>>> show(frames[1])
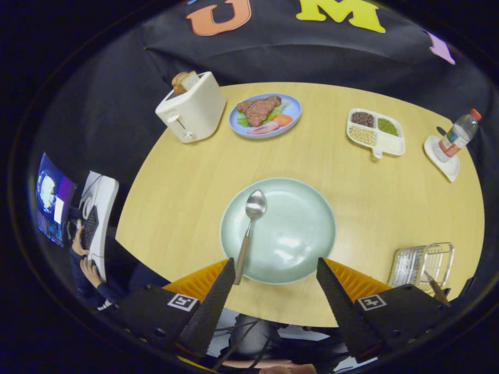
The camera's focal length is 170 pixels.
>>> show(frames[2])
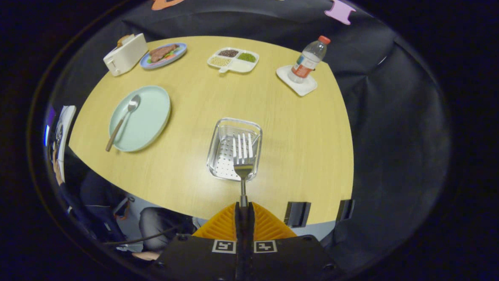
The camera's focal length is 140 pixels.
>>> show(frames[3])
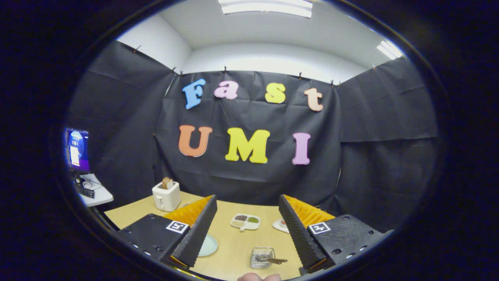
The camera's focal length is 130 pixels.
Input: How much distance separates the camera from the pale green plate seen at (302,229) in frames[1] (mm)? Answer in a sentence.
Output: The pale green plate seen at (302,229) in frames[1] appears at a camera distance of 275 mm.
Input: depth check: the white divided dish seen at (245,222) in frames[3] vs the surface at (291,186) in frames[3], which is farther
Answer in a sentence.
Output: When the white divided dish seen at (245,222) in frames[3] and the surface at (291,186) in frames[3] are compared by camera distance, the farther is the surface at (291,186) in frames[3].
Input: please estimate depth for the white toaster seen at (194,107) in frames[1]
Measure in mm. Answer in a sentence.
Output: Measured from the camera, the white toaster seen at (194,107) in frames[1] is 350 mm away.
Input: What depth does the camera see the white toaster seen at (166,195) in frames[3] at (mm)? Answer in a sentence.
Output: The distance between the lens and the white toaster seen at (166,195) in frames[3] is 506 mm.
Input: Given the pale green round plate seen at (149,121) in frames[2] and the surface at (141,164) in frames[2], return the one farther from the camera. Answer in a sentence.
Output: When the pale green round plate seen at (149,121) in frames[2] and the surface at (141,164) in frames[2] are compared by camera distance, the farther is the pale green round plate seen at (149,121) in frames[2].
